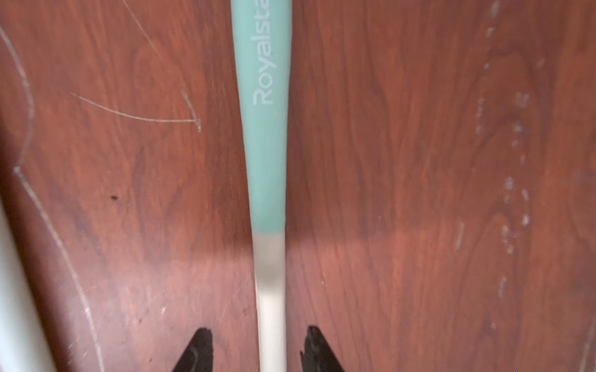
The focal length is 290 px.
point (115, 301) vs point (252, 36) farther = point (115, 301)
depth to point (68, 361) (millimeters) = 109
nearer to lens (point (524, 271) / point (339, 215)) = point (339, 215)
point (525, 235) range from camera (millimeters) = 149
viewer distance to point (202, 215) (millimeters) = 108
